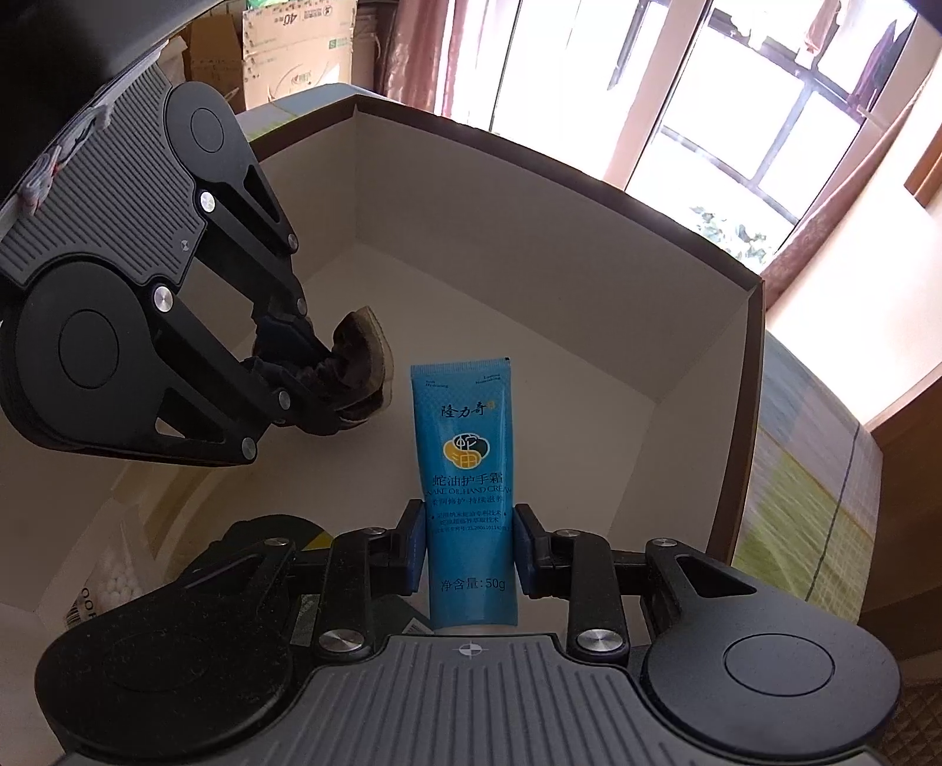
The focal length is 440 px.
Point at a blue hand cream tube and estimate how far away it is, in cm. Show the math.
Pixel: (465, 448)
Edges: (424, 497), (511, 491)
Size in pixels = sqrt((511 - 424)^2 + (497 - 491)^2) = 87 px
Physical size ≈ 2.8 cm
Depth = focal length * physical size / size in pixels = 440 * 2.8 / 87 = 14.2 cm
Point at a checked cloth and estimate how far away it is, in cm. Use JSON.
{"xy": [813, 501], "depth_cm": 25.1}
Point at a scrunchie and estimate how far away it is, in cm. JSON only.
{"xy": [354, 366], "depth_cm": 18.1}
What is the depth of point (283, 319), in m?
0.156
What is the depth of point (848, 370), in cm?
44.0
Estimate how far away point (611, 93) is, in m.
1.212
